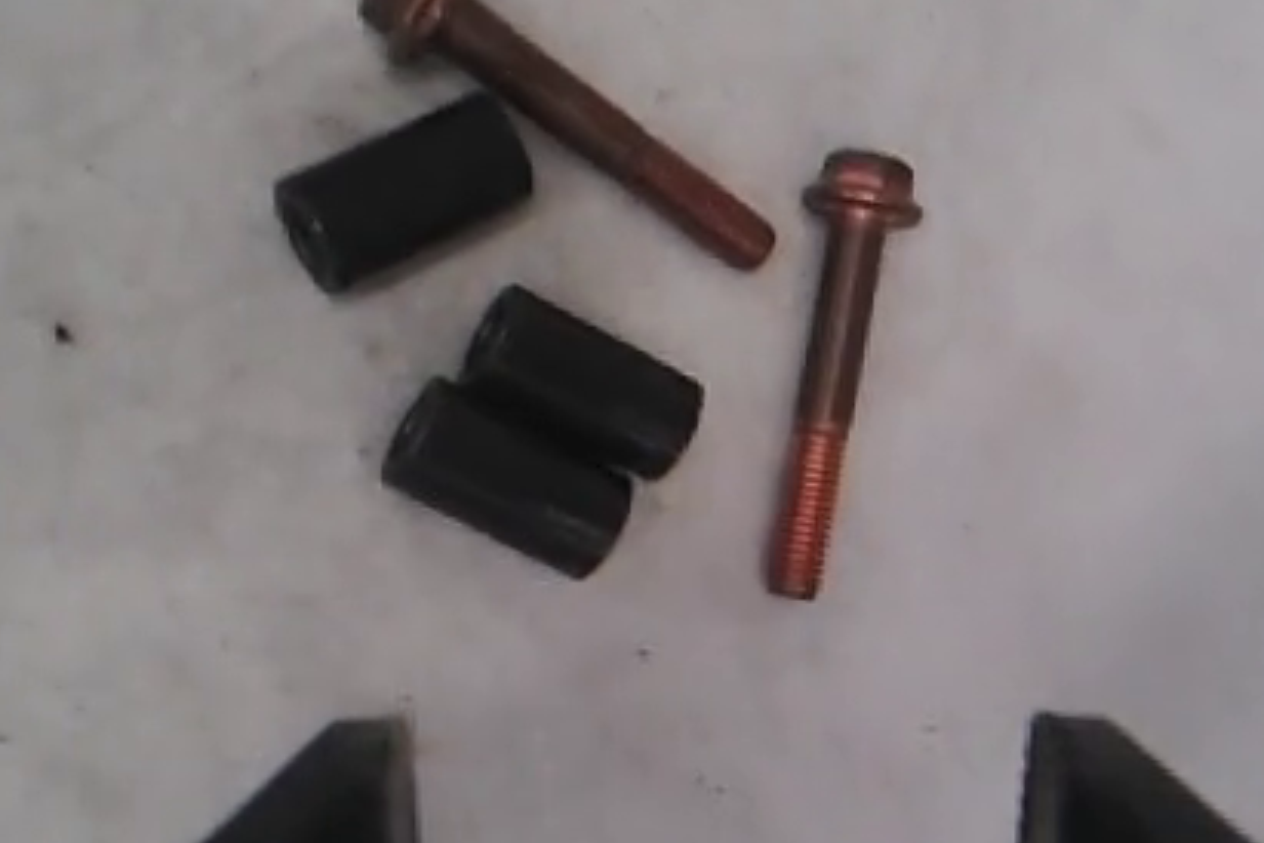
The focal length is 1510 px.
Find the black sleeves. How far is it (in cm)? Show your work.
Position in the image: (582, 379)
Edges: (480, 327), (687, 442)
Size in the image = √((687 − 480)² + (442 − 327)²) = 237 px
True size ≈ 3.6 cm
Distance = focal length × true size ÷ size in the image = 1510 × 3.6 ÷ 237 = 22.9 cm
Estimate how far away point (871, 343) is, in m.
0.267
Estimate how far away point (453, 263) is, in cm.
23.7
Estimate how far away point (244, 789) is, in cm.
21.7
